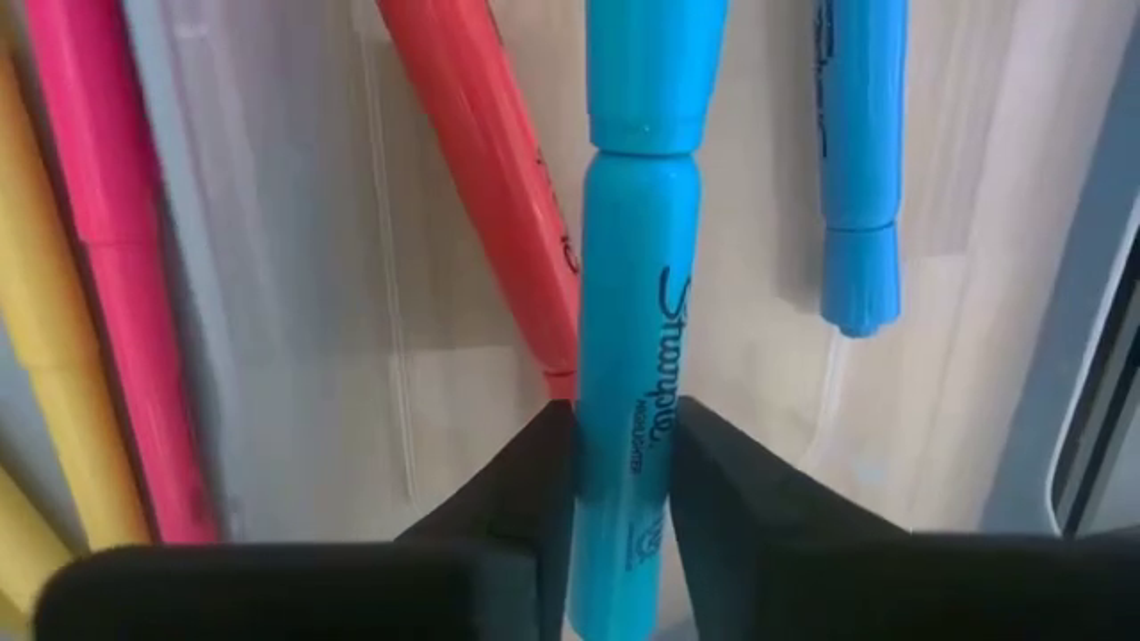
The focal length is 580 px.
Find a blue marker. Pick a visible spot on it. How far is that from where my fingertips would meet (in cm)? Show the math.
Where the fingertips would meet: pixel (623, 421), depth ≈ 10.9 cm
Blue marker: pixel (861, 25), depth ≈ 11.6 cm
Forward = object depth − fingertip depth = 11.6 − 10.9 = 0.7 cm
Right of the fingertips ≈ 4.9 cm
Down from the fingertips ≈ -7.9 cm
Distance = √(forward² + right² + down²) = √(0.7² + 4.9² + (-7.9)²) = 9.3 cm
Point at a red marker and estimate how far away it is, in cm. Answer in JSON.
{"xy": [446, 32], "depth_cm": 9.5}
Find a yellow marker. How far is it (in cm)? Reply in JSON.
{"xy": [41, 294], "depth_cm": 9.9}
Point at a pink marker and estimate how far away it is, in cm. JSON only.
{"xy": [81, 45], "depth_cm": 9.0}
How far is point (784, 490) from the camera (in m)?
0.07
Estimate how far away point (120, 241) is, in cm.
10.0
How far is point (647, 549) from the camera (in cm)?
10.0
